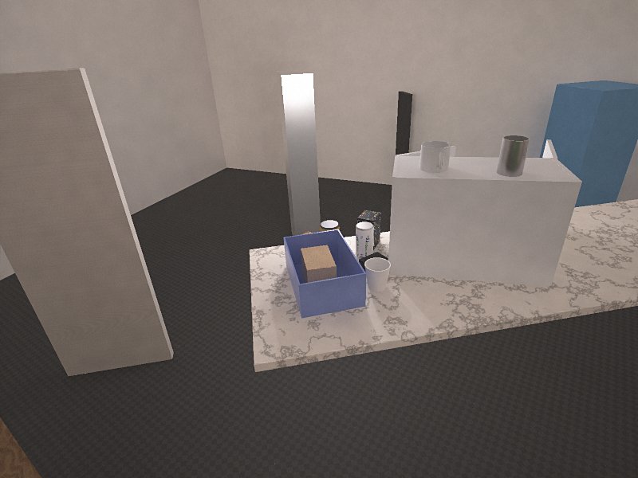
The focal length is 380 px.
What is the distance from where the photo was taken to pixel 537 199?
108.2 cm

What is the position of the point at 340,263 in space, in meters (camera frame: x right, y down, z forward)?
(0.077, 0.088, 1.377)

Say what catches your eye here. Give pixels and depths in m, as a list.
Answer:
- box (317,264): 1.202 m
- mug (513,155): 1.069 m
- cup (377,277): 1.184 m
- can (364,239): 1.363 m

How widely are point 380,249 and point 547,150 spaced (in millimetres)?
700

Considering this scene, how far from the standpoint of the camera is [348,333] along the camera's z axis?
1058 mm

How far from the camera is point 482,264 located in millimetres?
1213

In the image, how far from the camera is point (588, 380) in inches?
77.23

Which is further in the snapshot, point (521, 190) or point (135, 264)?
point (135, 264)

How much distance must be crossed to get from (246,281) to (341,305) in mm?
1885

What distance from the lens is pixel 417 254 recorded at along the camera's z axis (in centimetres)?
124.6

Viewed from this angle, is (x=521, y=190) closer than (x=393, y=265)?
Yes

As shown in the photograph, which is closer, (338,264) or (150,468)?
(338,264)

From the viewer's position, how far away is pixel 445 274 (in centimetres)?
125.9

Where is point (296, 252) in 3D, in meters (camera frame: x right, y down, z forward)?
(-0.082, 0.047, 1.359)

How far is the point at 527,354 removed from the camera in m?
2.137

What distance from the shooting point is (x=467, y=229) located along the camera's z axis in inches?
45.96

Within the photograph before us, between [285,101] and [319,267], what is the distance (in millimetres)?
1869

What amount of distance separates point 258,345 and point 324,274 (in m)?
0.300
